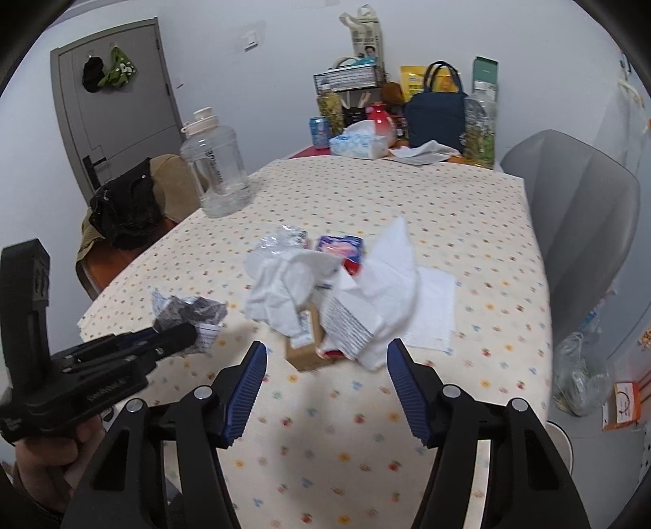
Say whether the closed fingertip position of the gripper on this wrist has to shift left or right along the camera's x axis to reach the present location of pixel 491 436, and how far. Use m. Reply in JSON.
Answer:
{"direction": "right", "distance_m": 0.054}

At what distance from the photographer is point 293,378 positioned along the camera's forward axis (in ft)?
0.65

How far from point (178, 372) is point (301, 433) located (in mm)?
147

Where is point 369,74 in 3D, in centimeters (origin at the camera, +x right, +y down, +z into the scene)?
(15.7, -74.0, 66.8)

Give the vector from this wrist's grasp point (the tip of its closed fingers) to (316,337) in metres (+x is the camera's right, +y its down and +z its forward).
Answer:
(-0.008, 0.009, 0.062)

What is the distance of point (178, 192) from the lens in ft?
2.00

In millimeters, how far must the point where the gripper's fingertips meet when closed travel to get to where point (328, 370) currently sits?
82

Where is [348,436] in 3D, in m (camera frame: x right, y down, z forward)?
(0.016, 0.115, 0.156)

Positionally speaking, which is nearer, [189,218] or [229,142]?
[229,142]

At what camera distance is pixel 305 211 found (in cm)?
41.9

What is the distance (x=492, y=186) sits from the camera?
16.14 inches

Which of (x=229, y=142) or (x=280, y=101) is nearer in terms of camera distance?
(x=229, y=142)

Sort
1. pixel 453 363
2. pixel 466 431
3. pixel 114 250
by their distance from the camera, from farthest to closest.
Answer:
1. pixel 114 250
2. pixel 453 363
3. pixel 466 431

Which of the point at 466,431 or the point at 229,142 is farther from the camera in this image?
the point at 229,142

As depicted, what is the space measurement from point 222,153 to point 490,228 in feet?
1.57

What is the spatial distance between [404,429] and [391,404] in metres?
0.02

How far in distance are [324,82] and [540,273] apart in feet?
3.15

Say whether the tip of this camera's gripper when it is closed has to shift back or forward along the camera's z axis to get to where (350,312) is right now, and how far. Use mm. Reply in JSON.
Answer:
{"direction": "forward", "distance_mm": 43}

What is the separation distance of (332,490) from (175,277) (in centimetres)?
35.4

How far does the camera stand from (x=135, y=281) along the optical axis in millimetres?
357

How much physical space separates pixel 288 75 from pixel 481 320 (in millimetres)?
1264

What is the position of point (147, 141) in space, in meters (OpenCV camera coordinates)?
(-1.230, -0.948, 1.196)

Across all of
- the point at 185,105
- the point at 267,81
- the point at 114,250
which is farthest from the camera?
the point at 185,105

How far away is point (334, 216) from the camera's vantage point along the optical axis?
39.0cm

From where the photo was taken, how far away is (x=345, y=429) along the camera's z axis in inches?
6.30

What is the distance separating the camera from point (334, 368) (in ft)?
0.66

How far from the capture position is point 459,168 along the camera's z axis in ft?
1.57
